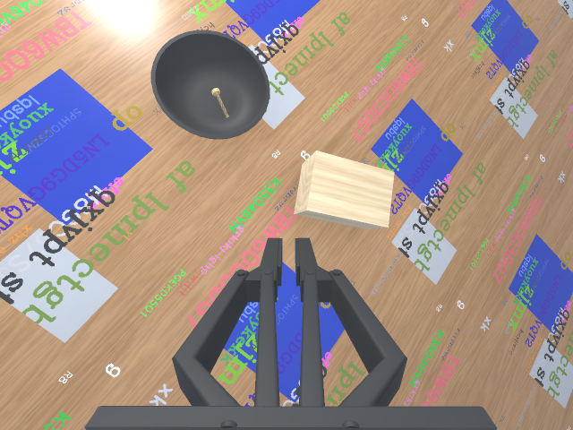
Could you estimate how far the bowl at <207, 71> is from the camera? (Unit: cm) About 21.2 cm.
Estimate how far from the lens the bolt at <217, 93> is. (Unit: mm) About 208 mm.
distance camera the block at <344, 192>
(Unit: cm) About 19.8 cm.
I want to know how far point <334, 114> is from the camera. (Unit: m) About 0.245 m.
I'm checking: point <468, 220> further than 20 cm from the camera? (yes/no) Yes.
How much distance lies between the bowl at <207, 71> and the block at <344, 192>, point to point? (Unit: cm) About 16.2 cm.
